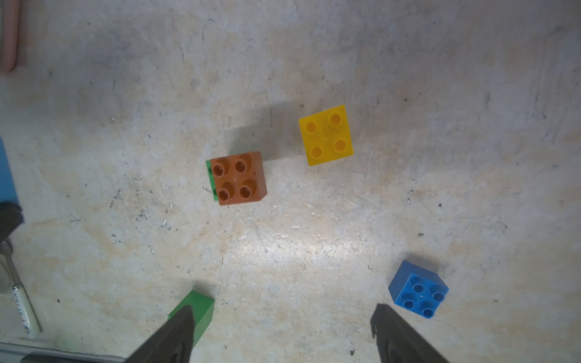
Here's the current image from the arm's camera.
Input: Which side of the yellow brick at column 325, row 132, left or right as the camera sees it, would you poke so that it slides closer to the orange-brown brick at column 237, row 170?
Output: Right
Input: Should someone push the dark blue brick at column 418, row 290 rightward, as the camera sees it, to bring it within the gripper's reach?
Output: No
Input: The dark blue brick at column 418, row 290 is not as close as the yellow brick at column 325, row 132 to which side edge of the photo, left or right?
Output: Left
